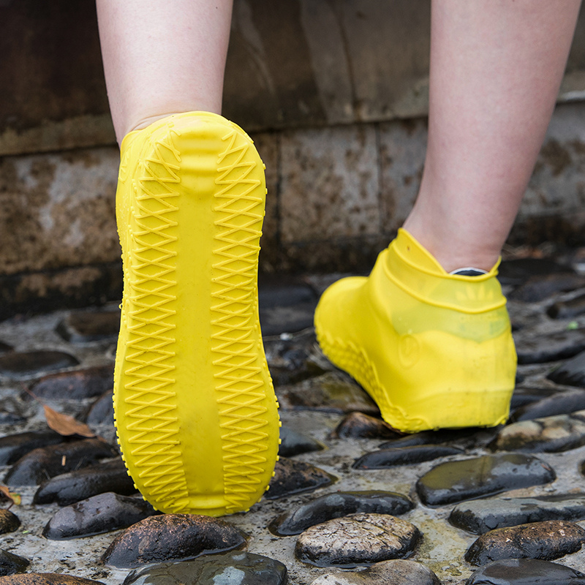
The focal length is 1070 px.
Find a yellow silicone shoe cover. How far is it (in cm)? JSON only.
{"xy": [193, 316], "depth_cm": 65.7}
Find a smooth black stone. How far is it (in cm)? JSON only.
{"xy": [339, 509], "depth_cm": 69.0}
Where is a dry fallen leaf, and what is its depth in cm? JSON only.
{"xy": [66, 423], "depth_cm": 83.6}
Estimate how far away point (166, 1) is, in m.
0.681
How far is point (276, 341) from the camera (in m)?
1.058
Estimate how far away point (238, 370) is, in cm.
66.6
